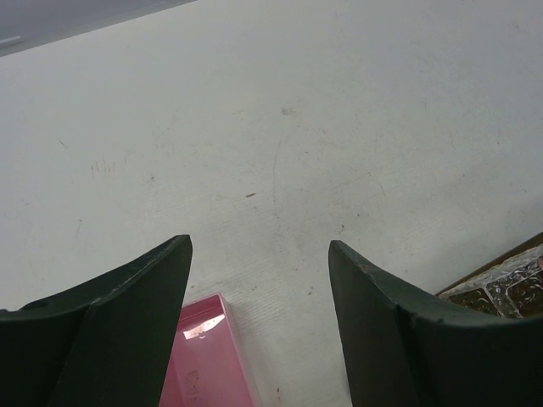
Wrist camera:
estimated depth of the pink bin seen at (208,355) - 330 millimeters
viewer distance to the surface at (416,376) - 61 millimeters
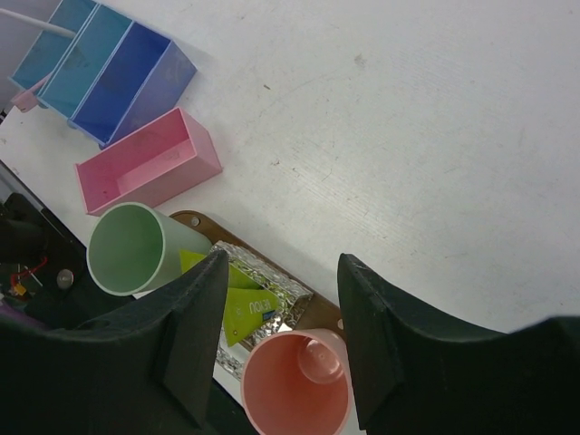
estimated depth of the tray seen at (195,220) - 460 millimeters
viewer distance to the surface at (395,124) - 441 millimeters
